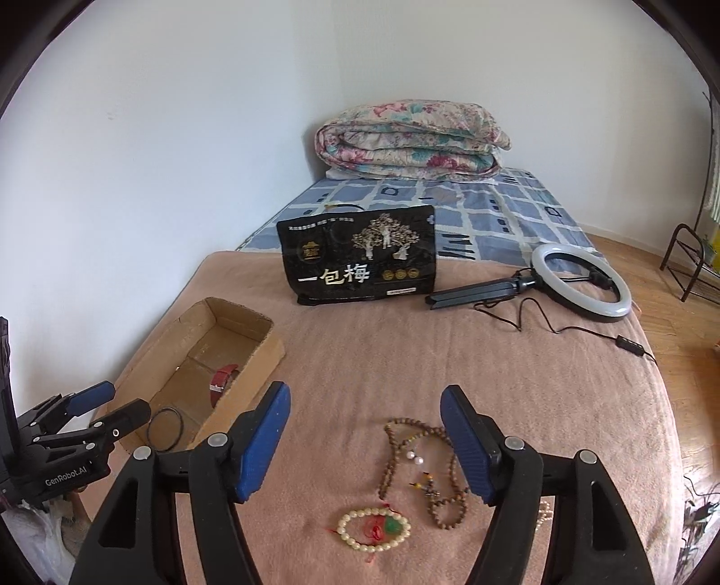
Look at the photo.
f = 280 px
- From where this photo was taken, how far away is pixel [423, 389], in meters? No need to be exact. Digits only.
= 0.33
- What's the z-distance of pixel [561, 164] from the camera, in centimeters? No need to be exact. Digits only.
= 107
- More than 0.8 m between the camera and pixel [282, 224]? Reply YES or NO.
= NO
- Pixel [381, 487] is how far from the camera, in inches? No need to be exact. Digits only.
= 10
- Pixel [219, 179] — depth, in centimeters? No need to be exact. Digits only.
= 59
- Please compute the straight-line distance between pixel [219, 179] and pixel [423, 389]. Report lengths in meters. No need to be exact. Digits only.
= 0.67
